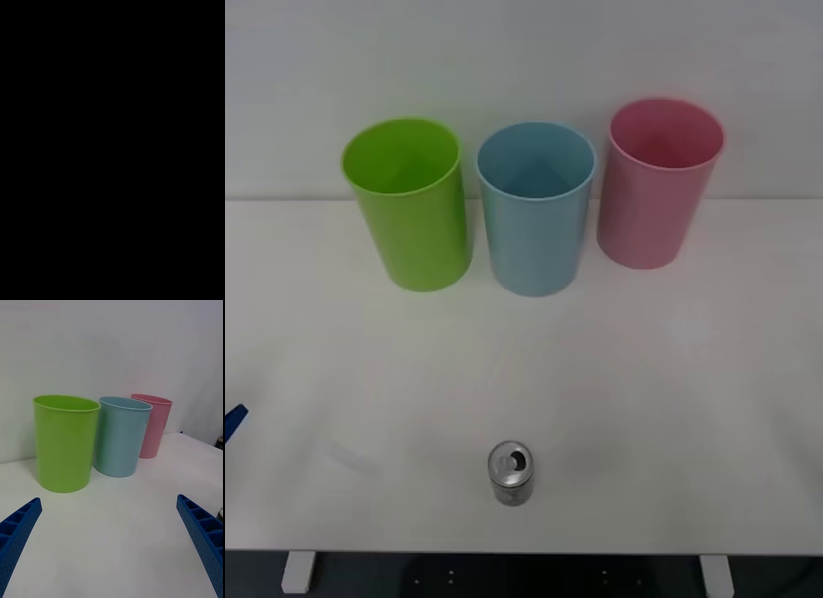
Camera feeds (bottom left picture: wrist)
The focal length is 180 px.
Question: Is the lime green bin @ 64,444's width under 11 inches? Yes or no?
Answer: Yes

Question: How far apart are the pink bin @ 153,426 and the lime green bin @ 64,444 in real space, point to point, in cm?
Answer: 33.9 centimeters

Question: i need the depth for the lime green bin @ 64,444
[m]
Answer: 0.401 meters

